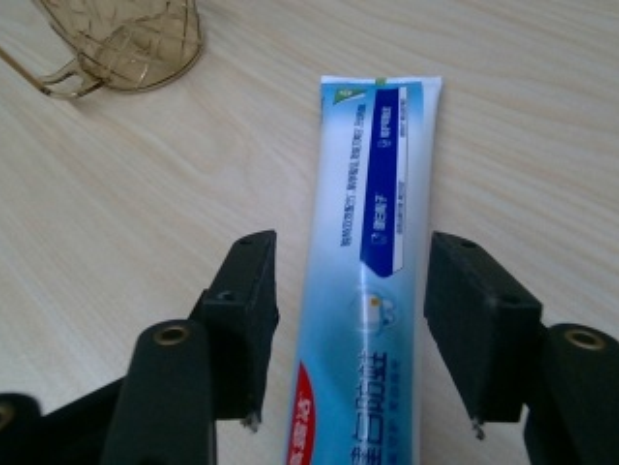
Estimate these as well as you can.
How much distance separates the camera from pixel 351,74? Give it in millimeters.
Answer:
220
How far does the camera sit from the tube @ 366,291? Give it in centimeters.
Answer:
13.4
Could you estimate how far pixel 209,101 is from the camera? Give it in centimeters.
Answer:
22.3
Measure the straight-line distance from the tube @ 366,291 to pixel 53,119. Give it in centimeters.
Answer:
20.5
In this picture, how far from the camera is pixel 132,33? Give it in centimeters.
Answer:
20.6
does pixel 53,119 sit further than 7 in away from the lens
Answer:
Yes
